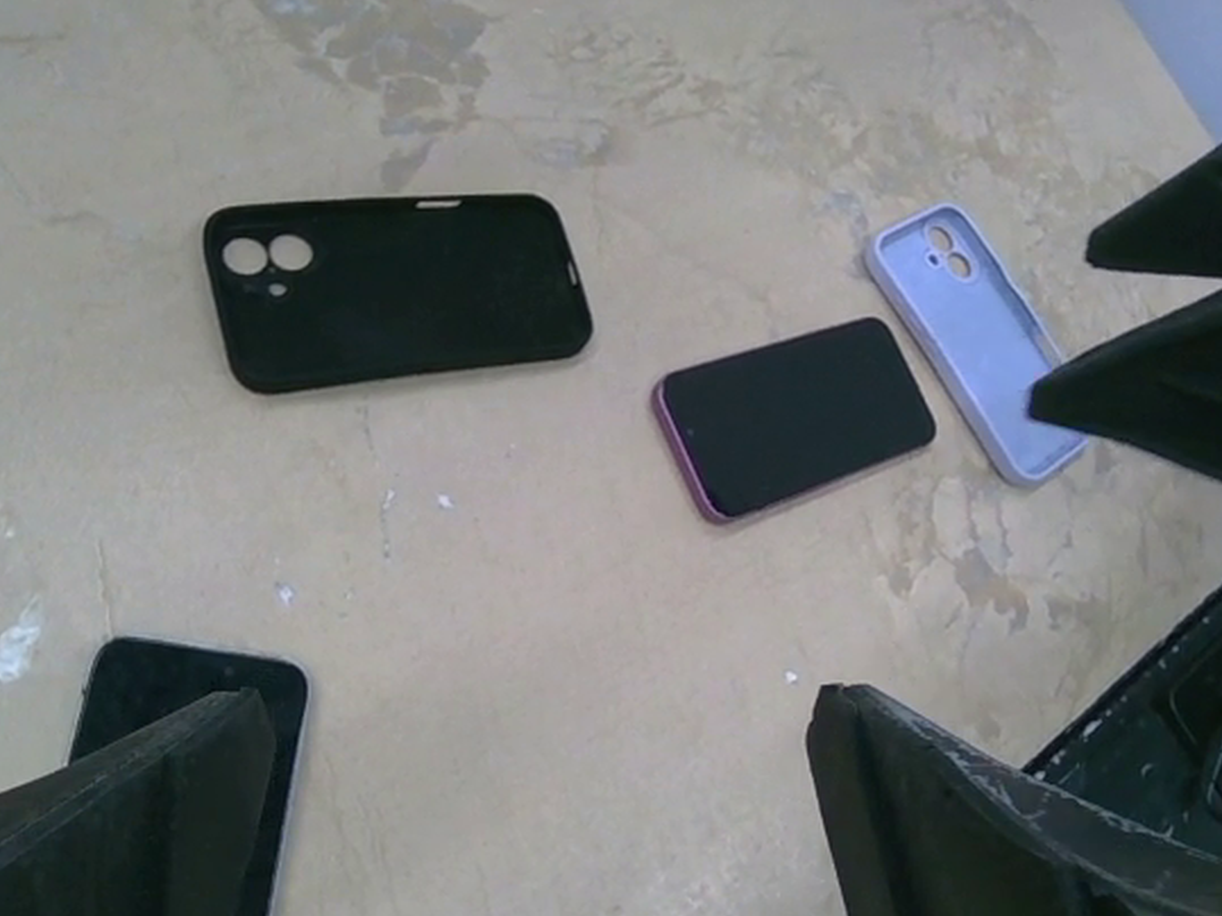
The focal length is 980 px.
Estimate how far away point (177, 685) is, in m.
0.32
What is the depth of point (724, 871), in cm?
38.1
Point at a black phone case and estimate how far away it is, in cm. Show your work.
Location: (397, 289)
Opposite edges: (216, 305), (574, 261)
Apparent span = sqrt((574 - 216)**2 + (305 - 261)**2) = 361 px
Real span ~ 15.1 cm
Depth = focal length * real span / apparent span = 980 * 15.1 / 361 = 41.0 cm
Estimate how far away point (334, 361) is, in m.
0.38
